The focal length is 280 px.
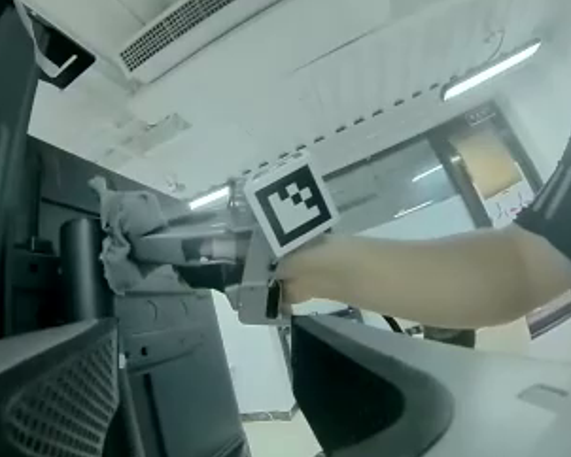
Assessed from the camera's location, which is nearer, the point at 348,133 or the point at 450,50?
the point at 450,50

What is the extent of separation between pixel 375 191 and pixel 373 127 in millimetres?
806

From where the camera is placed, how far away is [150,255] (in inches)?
9.42

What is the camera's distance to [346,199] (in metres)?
3.787

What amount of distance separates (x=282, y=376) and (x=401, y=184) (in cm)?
273.8

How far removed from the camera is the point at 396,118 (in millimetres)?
3308

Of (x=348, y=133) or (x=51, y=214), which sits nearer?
(x=51, y=214)

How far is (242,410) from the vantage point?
336.6 cm

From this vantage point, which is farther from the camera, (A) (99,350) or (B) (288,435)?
(B) (288,435)

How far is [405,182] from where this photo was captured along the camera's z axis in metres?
3.635

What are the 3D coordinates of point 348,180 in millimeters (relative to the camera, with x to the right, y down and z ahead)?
(842, -615, 3806)

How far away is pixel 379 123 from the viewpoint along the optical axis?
10.990 feet

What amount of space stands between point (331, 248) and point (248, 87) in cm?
167.6

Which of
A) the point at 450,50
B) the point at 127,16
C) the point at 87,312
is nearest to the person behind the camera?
the point at 87,312

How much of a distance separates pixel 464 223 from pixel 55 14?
423.5 centimetres

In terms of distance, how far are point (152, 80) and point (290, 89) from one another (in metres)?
1.335

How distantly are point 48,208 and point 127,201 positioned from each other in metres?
0.196

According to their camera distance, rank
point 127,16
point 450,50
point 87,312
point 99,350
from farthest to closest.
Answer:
point 450,50 → point 127,16 → point 87,312 → point 99,350

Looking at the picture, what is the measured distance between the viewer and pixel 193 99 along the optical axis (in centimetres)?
156.5

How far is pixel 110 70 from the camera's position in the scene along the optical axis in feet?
4.605

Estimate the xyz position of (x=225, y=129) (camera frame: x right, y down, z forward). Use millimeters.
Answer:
(-547, -954, 2591)

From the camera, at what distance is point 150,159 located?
7.652 ft

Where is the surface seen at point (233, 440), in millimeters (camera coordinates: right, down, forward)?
(-84, 456, 548)
